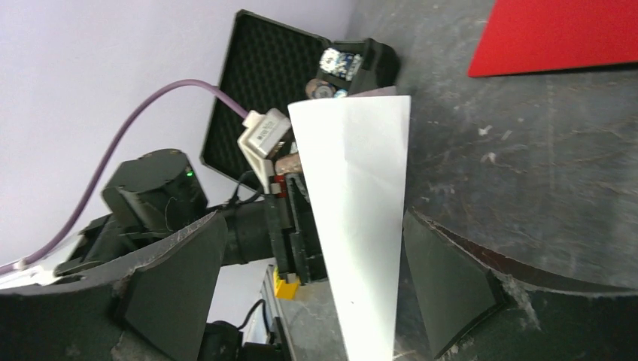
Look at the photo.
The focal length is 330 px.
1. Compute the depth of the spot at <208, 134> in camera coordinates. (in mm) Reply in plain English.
In camera coordinates, the spot at <208, 134> has a depth of 705 millimeters.
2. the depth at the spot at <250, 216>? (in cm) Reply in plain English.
Along the camera's viewing axis, the spot at <250, 216> is 29.5 centimeters out.
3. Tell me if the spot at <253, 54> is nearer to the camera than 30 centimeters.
No
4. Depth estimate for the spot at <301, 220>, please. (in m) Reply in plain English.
Along the camera's viewing axis, the spot at <301, 220> is 0.287 meters out.
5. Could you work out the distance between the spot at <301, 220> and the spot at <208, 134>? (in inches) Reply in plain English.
From the spot at <301, 220> to the spot at <208, 134> it is 19.4 inches.
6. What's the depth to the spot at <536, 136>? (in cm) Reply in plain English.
Relative to the camera, the spot at <536, 136> sits at a depth of 20.1 centimeters.
